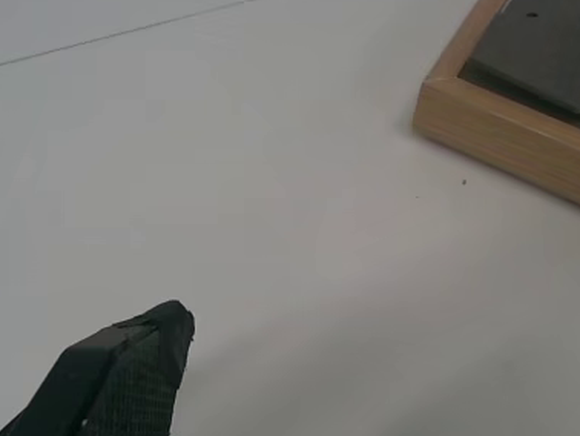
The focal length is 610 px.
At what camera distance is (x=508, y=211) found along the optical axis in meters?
0.212

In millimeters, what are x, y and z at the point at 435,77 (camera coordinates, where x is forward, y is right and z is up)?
(217, 52, 50)

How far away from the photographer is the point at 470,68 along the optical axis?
0.222m

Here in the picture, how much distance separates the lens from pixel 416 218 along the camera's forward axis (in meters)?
0.209

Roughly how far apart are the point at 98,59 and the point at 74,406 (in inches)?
8.74

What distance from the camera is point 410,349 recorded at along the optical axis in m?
0.172

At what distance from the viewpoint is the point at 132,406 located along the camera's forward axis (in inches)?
2.98

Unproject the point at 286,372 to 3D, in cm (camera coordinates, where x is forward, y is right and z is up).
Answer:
(16.6, -0.1, -4.3)

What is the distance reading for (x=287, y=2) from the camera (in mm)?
288

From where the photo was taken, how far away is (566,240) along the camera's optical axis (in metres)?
0.204

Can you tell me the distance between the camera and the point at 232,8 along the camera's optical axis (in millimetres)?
285

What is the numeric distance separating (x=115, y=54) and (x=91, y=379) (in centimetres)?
22.0

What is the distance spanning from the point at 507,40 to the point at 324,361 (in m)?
0.143

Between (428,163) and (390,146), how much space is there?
1.6 cm

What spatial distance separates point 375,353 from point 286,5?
18.0cm

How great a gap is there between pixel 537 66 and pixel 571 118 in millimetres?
25

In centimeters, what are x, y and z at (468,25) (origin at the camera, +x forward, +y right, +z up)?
(23.4, 6.9, 7.4)

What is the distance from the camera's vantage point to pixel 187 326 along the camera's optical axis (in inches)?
4.30
